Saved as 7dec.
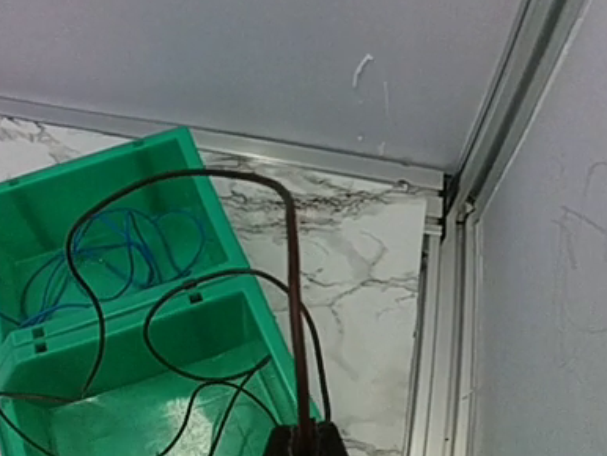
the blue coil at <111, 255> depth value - 15.0 inches.
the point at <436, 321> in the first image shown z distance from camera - 15.5 inches.
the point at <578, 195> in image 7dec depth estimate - 10.8 inches.
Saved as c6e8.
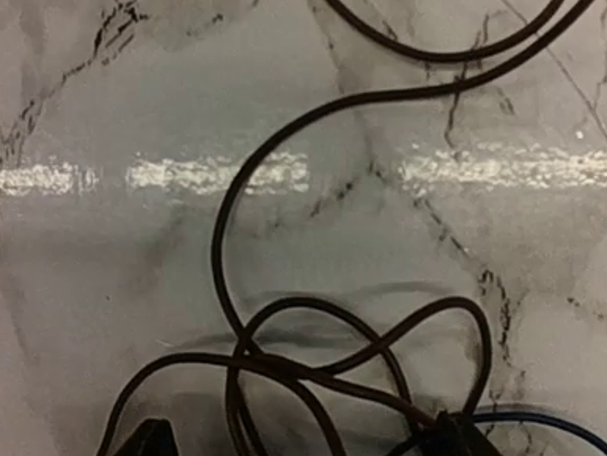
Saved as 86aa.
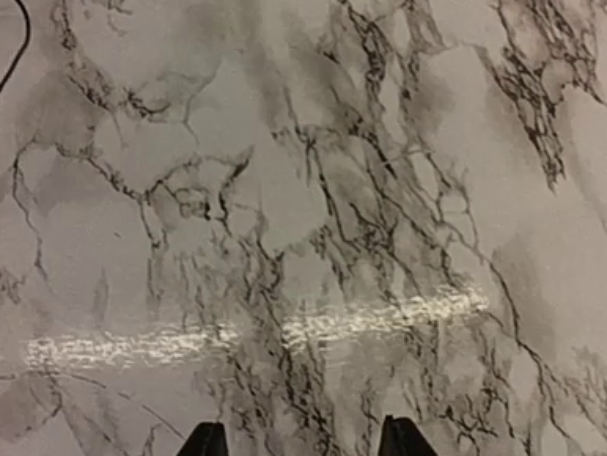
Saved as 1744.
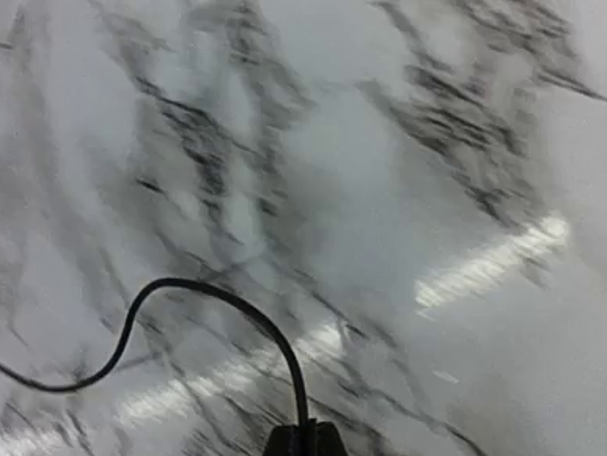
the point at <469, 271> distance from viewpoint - 5.6 inches.
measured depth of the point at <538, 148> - 5.6 inches.
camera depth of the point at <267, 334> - 5.8 inches.
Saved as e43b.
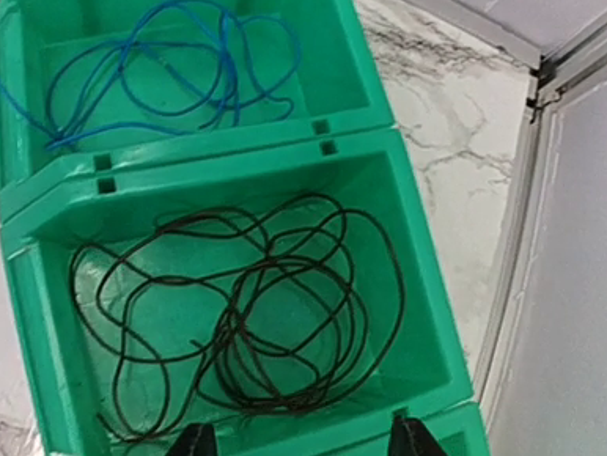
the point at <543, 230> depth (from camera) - 15.0 inches.
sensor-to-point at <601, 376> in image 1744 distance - 5.2 inches.
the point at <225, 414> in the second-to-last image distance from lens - 5.8 inches.
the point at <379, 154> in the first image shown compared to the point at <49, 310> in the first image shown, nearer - The point at <49, 310> in the first image shown.
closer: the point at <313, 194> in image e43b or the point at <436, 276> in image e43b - The point at <436, 276> in image e43b.
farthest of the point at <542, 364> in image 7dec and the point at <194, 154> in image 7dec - The point at <194, 154> in image 7dec.
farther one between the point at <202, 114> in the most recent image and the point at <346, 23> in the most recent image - The point at <202, 114> in the most recent image.
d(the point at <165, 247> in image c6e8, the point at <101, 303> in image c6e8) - 0.8 inches.
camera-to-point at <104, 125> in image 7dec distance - 18.1 inches.
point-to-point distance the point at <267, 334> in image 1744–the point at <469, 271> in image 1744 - 2.3 inches.
